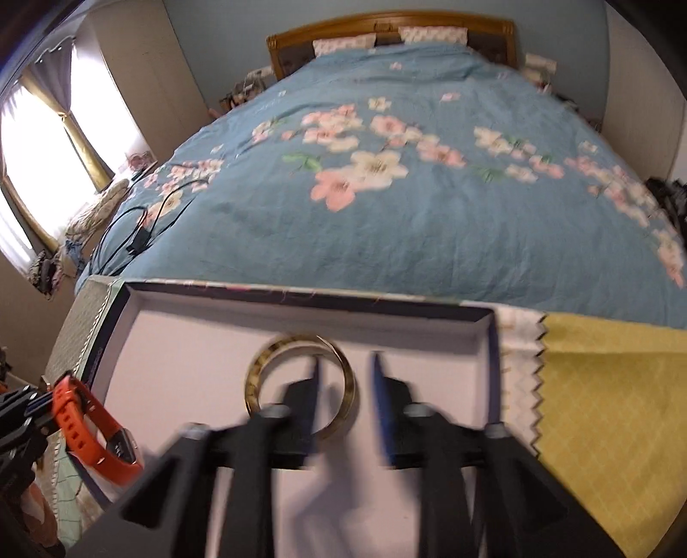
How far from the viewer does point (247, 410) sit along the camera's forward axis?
133 millimetres

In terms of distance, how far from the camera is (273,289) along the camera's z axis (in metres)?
0.146

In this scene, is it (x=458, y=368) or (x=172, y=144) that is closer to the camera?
(x=458, y=368)

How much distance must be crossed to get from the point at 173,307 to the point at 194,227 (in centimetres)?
23.8

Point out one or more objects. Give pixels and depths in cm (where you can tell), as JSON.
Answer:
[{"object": "gold bangle", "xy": [254, 378]}, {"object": "shallow box", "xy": [301, 299], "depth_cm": 14.6}, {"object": "orange watch", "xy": [86, 425]}]

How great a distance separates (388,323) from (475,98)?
2.967 feet

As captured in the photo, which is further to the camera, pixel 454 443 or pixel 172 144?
pixel 172 144

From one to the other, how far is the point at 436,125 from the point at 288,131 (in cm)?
33.3

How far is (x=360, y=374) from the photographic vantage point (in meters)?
0.138

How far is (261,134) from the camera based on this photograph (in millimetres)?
531

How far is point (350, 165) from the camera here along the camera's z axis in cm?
36.2

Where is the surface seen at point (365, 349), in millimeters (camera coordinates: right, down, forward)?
(11, 29, 146)

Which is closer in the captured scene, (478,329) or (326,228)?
(478,329)

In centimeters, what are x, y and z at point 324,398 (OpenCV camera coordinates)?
(-1.1, 5.5, 13.5)

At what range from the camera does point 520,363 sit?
12.0cm

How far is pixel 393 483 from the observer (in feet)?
0.340

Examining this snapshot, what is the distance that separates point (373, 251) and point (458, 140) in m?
0.374

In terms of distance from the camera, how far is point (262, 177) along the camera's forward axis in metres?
0.378
